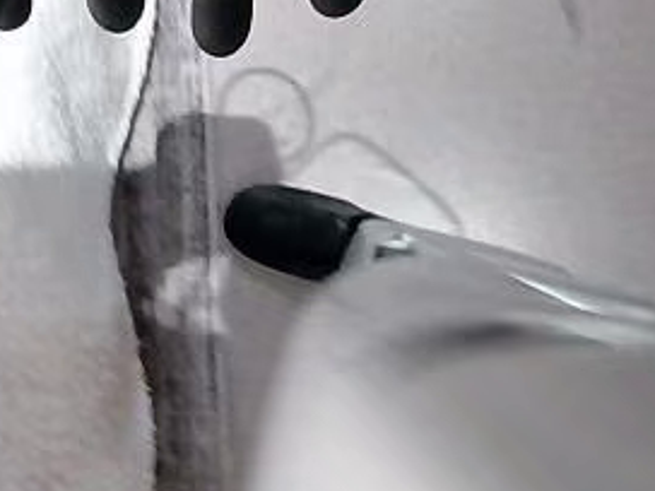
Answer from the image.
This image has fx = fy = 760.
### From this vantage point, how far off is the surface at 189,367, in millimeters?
639 millimeters

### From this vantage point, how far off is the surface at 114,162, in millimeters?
500 millimeters

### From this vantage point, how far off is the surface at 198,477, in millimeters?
638 millimeters

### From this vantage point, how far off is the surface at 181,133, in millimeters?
623 millimeters

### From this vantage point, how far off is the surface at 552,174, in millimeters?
687 millimeters

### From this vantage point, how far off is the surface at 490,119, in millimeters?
677 millimeters

